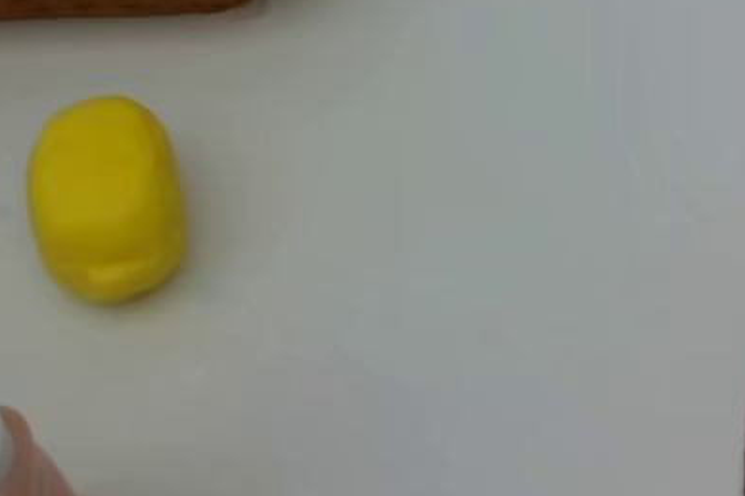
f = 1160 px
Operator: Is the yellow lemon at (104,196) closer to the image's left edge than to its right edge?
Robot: yes
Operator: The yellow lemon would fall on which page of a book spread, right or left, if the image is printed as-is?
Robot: left
